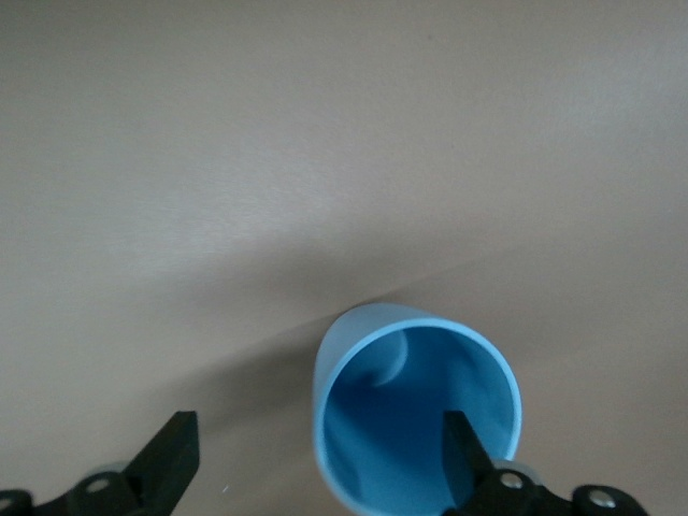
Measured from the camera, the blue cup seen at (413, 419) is 22.5 cm away.
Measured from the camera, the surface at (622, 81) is 27.8 cm away.
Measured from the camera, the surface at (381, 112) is 25.6 cm away.
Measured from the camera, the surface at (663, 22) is 28.0 cm away.
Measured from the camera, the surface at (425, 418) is 22.1 cm away.
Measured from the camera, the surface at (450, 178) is 26.5 cm away.
